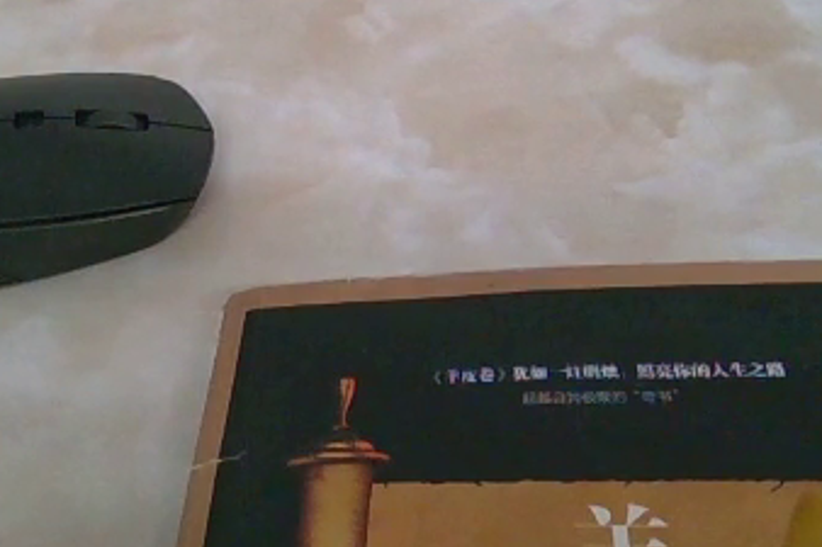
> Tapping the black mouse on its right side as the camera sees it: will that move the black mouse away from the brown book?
yes
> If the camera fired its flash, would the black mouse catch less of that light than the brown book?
yes
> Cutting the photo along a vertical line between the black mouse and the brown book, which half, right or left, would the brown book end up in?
right
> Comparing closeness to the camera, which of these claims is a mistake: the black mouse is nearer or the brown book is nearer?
the black mouse is nearer
